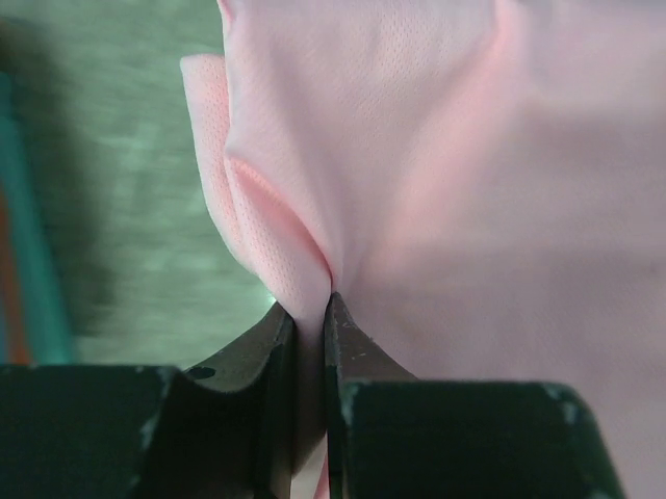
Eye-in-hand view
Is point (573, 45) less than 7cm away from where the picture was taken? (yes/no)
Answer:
No.
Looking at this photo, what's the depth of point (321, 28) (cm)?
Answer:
14.4cm.
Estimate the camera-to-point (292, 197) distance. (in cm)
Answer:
12.8cm.
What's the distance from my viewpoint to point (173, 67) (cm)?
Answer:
19.0cm.
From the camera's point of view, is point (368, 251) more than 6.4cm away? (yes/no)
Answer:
Yes.
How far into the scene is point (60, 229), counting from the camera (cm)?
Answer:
22.9cm.
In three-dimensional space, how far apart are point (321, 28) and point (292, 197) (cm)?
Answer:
6.5cm.
